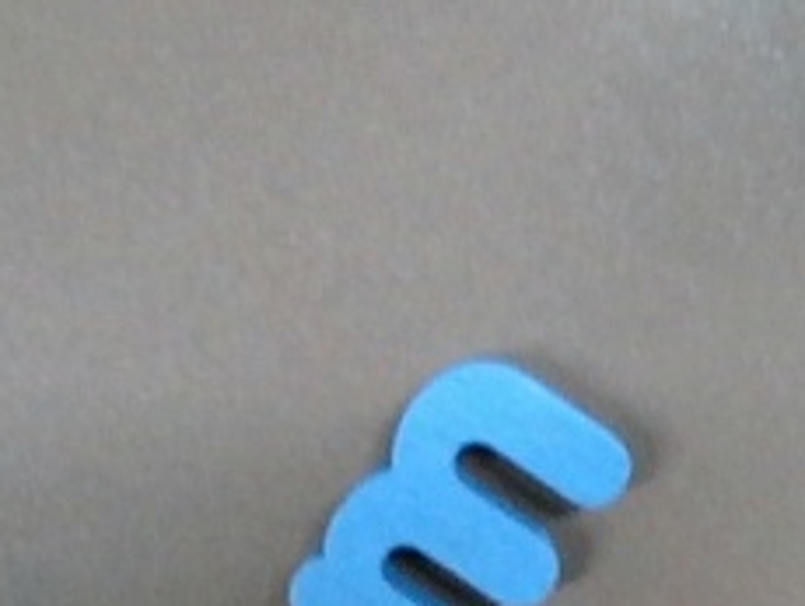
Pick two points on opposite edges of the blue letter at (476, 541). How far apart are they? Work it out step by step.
Actual size ≈ 2.4 cm
Edges: (377, 471), (552, 594)
Size in pixels = √((552 - 377)² + (594 - 471)²) = 214 px
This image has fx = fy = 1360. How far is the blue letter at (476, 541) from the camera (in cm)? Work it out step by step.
Distance from the camera = focal length · actual size / size in pixels = 1360 · 2.4 / 214 = 15.3 cm
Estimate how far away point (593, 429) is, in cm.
14.7
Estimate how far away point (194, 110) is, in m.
0.152
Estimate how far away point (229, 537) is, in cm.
15.7
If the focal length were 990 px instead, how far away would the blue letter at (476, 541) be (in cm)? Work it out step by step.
Distance from the camera = focal length · actual size / size in pixels = 990 · 2.4 / 214 = 11.1 cm
